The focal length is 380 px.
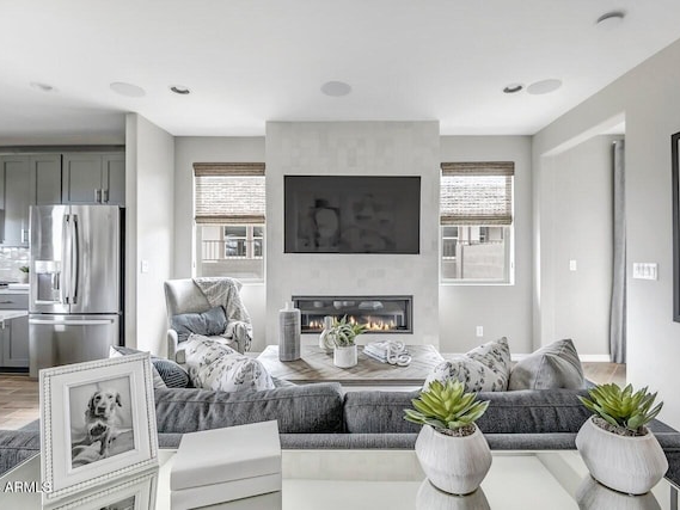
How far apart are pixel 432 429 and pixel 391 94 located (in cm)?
319

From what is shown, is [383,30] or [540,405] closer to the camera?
[540,405]

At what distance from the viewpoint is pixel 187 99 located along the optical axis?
11.7 ft

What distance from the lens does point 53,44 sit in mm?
2566

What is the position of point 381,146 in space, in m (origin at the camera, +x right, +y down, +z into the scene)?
(0.46, -1.19, 4.15)

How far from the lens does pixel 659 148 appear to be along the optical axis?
8.35 ft

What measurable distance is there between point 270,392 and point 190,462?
56 centimetres

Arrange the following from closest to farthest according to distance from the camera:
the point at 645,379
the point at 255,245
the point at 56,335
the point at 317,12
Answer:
the point at 317,12 → the point at 645,379 → the point at 56,335 → the point at 255,245

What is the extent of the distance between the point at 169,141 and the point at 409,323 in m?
3.51

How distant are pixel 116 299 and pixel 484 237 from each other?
413 centimetres

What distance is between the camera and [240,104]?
368 cm

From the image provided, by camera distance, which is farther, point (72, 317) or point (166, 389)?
point (72, 317)

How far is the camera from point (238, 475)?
2.35 ft

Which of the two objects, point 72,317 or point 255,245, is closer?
point 72,317

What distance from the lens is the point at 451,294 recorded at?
181 inches

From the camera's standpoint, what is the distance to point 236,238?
15.8 feet

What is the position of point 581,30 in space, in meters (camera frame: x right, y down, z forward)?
(1.50, -1.39, 2.33)

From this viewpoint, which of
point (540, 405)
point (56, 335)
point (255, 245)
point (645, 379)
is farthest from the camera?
point (255, 245)

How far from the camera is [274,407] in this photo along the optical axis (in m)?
1.21

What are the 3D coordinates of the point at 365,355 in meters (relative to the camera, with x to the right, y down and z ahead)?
(0.19, 0.74, 2.82)

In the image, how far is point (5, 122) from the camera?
13.6ft

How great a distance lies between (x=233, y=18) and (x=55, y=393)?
2269 mm

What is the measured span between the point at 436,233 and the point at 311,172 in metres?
1.53
